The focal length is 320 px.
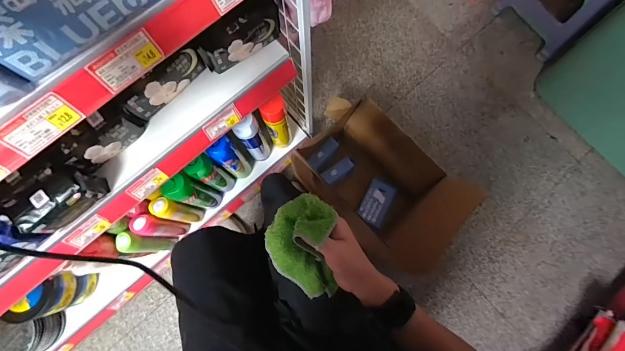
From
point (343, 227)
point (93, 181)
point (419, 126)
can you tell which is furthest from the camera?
point (419, 126)

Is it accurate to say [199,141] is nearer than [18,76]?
No

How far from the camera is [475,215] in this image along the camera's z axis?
1061mm

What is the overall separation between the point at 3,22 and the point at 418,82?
3.670 feet

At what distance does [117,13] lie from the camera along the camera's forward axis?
1.037 ft

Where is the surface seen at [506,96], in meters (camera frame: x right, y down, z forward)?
(0.682, -0.279, 1.107)

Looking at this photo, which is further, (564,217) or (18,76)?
(564,217)

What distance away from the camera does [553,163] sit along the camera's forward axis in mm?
1084

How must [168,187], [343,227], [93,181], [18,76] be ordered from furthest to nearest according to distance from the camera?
[168,187] > [93,181] > [343,227] > [18,76]

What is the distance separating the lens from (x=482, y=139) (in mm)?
1101

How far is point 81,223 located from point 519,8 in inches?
55.48

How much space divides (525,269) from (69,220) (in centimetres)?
122.7

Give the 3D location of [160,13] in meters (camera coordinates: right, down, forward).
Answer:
(-0.164, -0.175, 0.341)

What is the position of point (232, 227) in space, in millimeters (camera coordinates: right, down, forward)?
(-256, 168, 1013)

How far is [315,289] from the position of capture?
44.8cm

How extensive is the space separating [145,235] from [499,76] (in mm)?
1238

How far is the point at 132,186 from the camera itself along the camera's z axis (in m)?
0.576

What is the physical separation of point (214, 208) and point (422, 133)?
748mm

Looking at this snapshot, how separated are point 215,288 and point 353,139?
2.202 feet

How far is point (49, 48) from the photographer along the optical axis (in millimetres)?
299

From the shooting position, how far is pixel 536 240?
104.3cm

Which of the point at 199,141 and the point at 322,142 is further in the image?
the point at 322,142

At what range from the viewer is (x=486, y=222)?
1.058 metres
